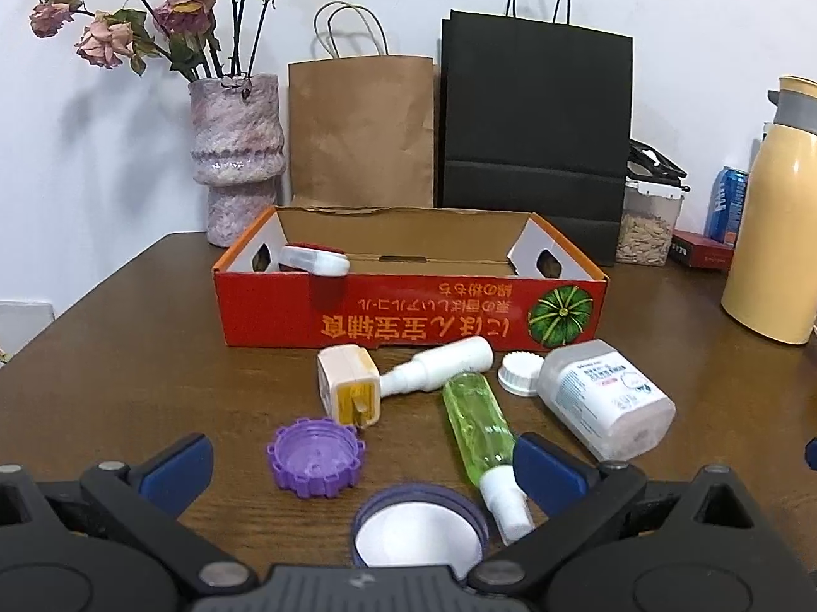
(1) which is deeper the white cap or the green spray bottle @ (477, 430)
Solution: the white cap
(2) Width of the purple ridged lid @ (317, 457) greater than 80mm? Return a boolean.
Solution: false
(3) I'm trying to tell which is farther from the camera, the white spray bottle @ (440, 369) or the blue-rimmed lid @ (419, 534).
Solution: the white spray bottle
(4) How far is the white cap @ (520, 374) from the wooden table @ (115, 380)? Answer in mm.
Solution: 317mm
